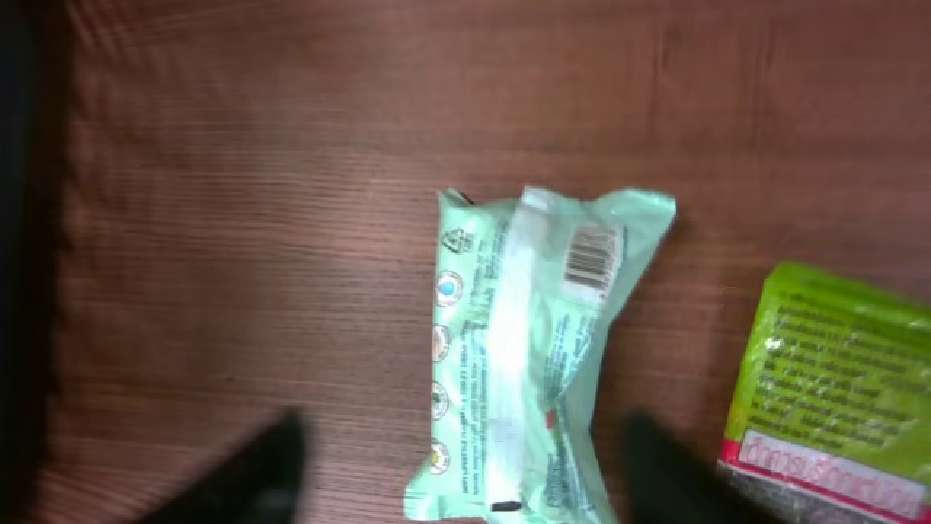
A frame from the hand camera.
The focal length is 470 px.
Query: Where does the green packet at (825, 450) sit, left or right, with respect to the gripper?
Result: Right
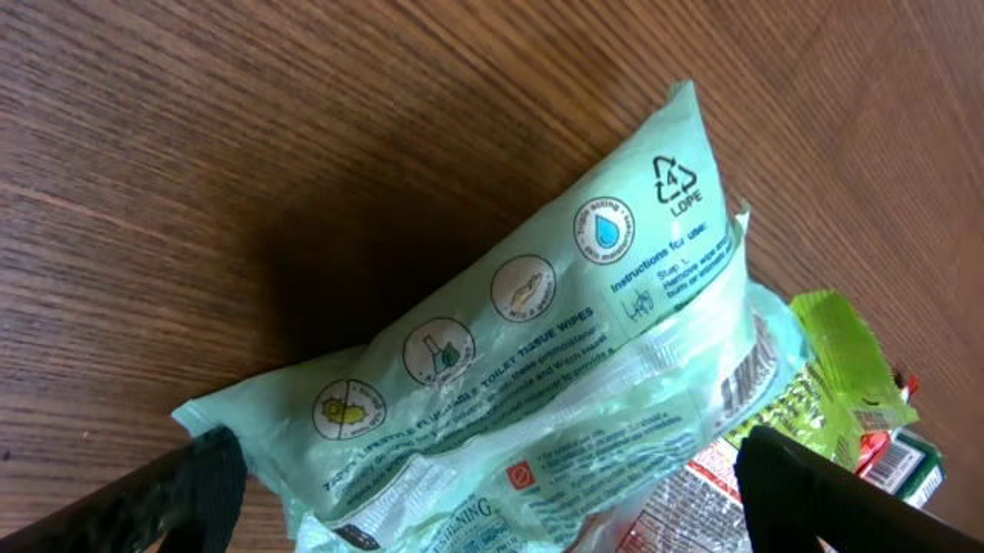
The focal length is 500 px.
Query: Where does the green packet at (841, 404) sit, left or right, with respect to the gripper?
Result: Right
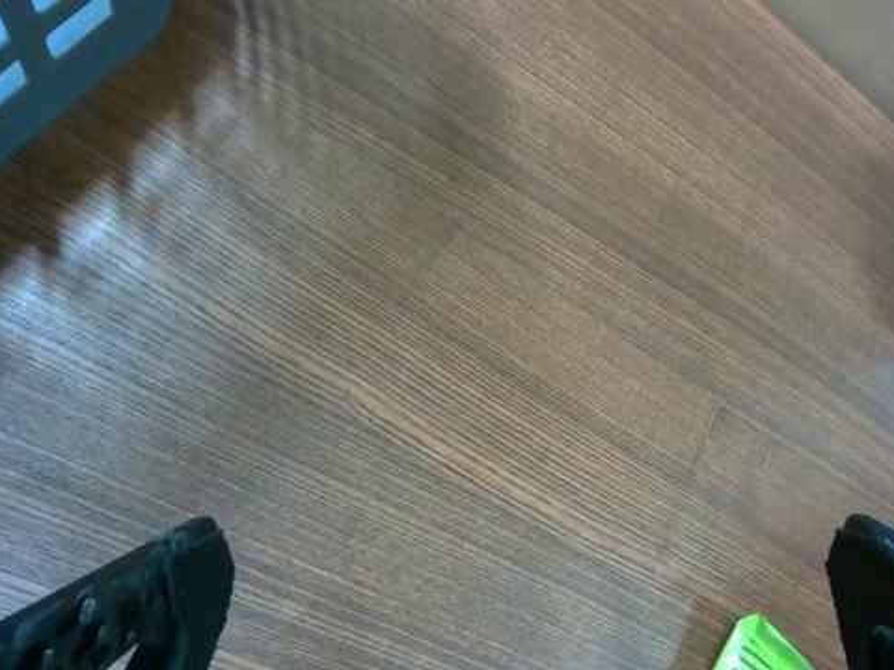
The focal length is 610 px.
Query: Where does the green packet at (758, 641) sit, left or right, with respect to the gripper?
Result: Right
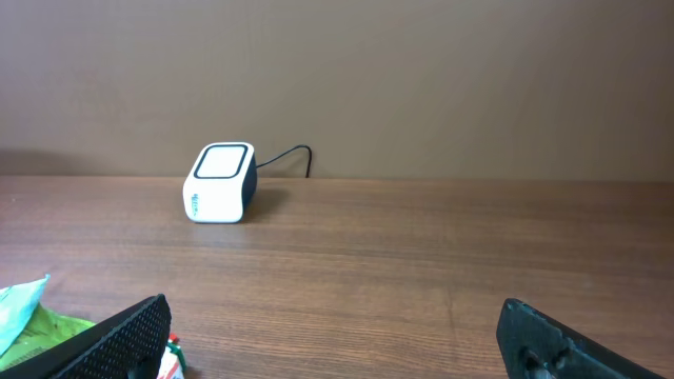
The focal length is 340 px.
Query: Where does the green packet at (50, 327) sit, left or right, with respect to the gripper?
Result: Left
